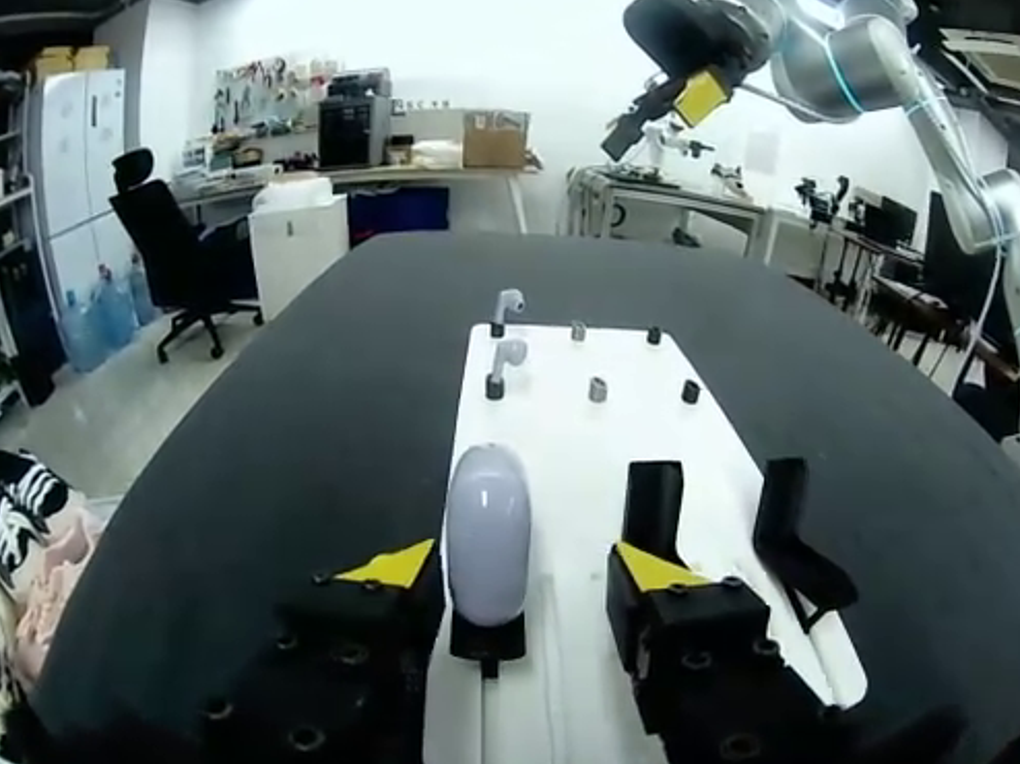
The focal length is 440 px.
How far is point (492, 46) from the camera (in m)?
2.278
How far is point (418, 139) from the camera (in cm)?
244.1
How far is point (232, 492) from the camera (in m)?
0.176
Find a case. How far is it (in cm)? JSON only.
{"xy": [486, 533], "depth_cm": 10.6}
